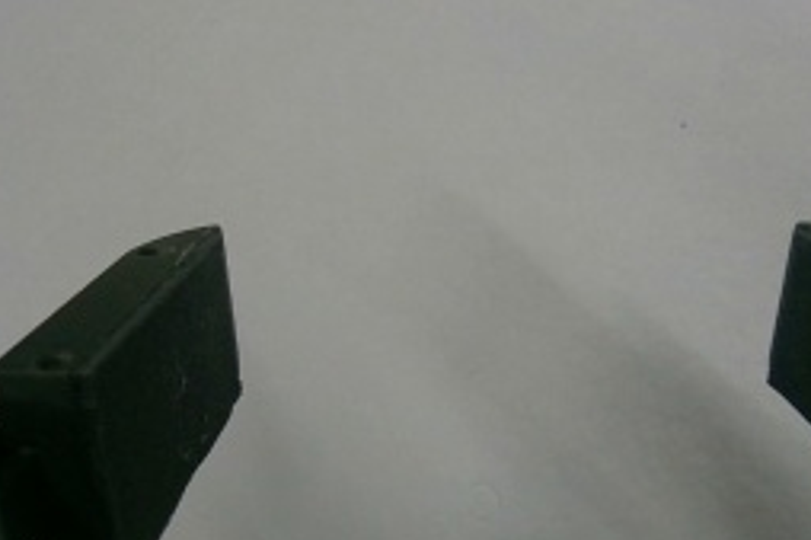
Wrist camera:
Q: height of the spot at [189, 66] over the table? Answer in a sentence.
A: Its height is 0.0 centimeters.
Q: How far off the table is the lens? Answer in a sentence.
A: It's 13.3 centimeters up.
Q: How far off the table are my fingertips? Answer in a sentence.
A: I'd estimate 2.9 centimeters.
